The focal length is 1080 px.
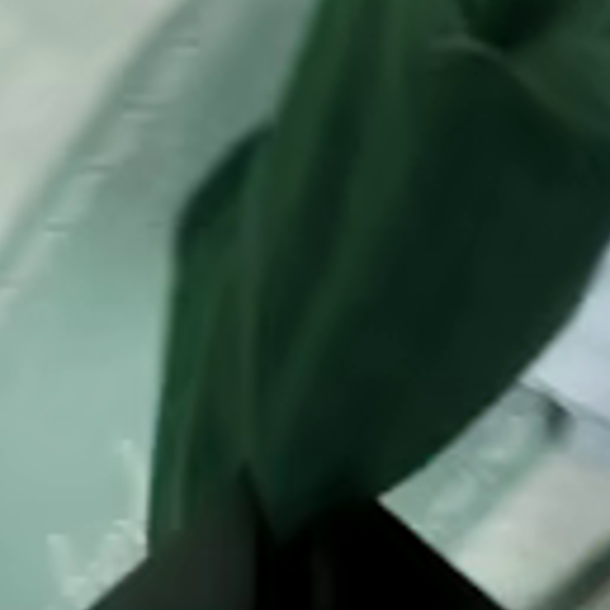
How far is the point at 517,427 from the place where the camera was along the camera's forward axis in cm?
50.1

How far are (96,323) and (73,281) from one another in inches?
0.93

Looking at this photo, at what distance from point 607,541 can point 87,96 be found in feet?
1.046

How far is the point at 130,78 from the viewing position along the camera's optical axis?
1.626 ft

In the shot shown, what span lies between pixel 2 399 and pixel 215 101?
18.8 centimetres

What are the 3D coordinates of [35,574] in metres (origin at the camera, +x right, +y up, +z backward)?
(-0.142, -0.142, -0.569)

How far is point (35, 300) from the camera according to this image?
1.739ft

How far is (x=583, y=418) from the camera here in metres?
0.495

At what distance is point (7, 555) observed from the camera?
56.8cm

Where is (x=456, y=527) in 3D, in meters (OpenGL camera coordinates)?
(0.072, -0.106, -0.520)

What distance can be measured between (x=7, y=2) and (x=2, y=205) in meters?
0.096

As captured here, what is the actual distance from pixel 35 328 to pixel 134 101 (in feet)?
0.408

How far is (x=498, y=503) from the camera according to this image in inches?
20.23

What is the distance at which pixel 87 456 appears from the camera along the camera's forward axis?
1.792ft

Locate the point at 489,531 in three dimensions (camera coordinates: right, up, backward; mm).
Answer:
(87, -108, -518)

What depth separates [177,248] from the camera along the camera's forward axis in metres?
0.509

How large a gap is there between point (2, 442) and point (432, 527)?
221 mm

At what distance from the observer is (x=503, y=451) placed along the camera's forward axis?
506 mm
